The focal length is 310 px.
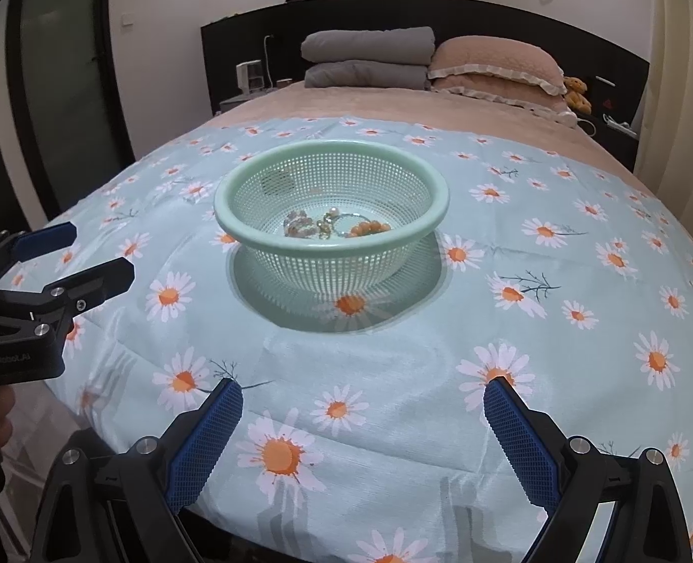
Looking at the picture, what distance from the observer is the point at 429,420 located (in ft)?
0.600

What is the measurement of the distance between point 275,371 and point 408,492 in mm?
126

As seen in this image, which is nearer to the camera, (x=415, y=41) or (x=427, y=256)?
(x=427, y=256)

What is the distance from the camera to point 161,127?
1.636 metres

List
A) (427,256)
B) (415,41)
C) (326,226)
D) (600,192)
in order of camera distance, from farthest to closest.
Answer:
(415,41) > (600,192) > (326,226) > (427,256)

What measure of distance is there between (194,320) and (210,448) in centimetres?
19.9

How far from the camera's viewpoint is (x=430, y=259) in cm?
29.7

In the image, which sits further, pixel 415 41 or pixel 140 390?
pixel 415 41

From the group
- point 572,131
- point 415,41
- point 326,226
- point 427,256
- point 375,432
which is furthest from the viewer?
point 415,41

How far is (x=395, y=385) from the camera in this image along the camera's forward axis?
0.202 meters

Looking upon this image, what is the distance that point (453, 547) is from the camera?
0.412 feet

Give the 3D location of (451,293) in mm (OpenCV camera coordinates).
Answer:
(91, 10, 260)

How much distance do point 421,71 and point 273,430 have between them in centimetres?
151.2

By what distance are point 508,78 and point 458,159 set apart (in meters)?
1.056

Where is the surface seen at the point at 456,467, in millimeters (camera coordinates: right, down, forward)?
(68, 117, 161)

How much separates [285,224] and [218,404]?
0.271m

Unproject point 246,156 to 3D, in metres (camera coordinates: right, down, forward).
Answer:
(-0.192, -0.237, 0.535)

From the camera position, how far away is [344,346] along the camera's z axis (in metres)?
0.226

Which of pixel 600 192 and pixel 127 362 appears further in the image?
pixel 600 192

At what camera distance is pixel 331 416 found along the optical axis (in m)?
0.192

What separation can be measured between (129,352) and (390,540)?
268mm

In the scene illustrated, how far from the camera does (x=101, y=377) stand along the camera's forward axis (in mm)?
218

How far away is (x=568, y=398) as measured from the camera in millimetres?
173
